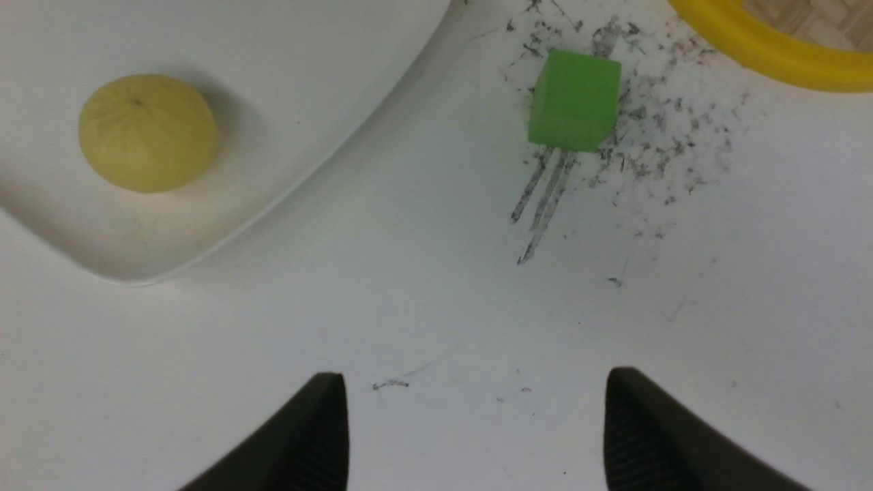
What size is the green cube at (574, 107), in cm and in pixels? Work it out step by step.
Physical span ≈ 4.5 cm
Edge pixels: (567, 148), (584, 56)
Apparent span = √((584 − 567)² + (148 − 56)²) = 94 px
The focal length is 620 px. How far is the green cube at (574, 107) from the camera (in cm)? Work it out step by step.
Depth = focal length × physical span / apparent span = 620 × 4.5 / 94 = 29.7 cm
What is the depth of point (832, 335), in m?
0.310
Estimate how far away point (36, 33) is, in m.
0.307
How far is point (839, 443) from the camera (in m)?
0.297
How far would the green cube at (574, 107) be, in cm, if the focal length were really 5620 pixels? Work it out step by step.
Depth = focal length × physical span / apparent span = 5620 × 4.5 / 94 = 269.0 cm
